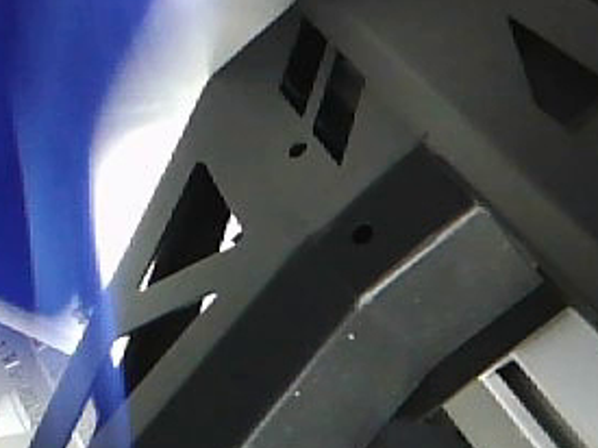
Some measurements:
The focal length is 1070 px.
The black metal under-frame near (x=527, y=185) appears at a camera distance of 26.6 cm.
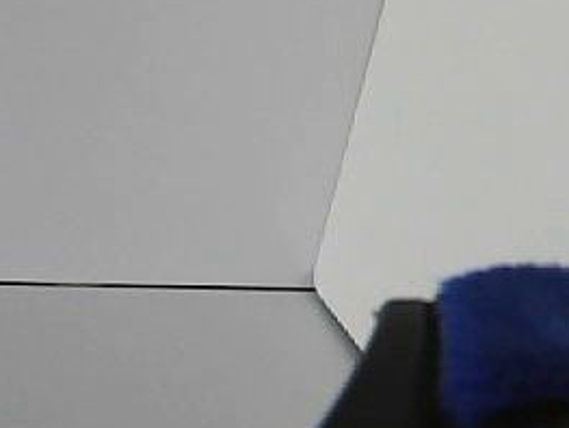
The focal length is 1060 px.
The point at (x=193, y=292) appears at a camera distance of 117.7 cm.
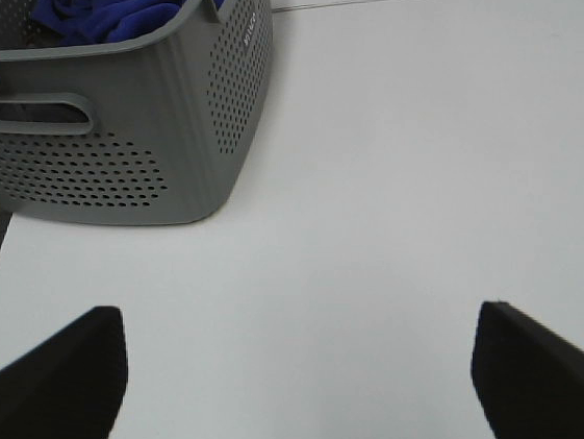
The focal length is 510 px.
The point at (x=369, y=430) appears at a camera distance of 34.6 cm.
